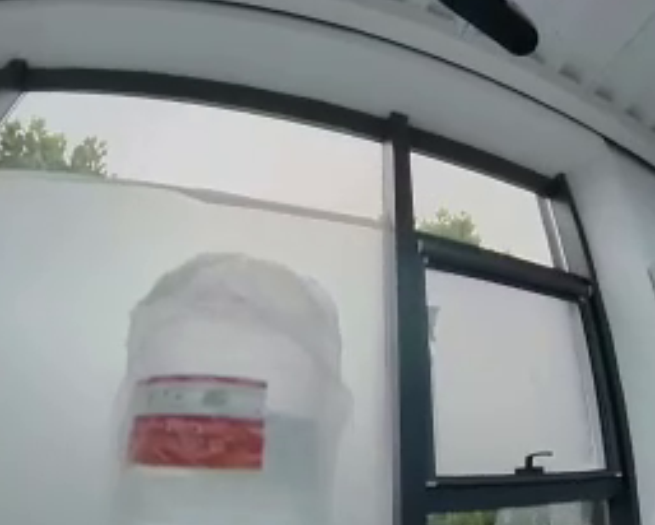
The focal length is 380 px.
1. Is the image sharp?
No, it's soft and slightly blurry.
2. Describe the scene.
A large translucent container with a red and white label stands in front of a dark-framed window with frosted-looking panes. Green treetops and a pale sky show through the clear upper panes. The surrounding wall and ceiling are whitish, and a dark object hangs at the top.
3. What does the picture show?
It shows a translucent container with a red and white label in front of a dark-framed window.
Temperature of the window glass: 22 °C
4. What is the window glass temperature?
The window glass is at 22 °C.
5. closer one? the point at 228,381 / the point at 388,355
the point at 228,381
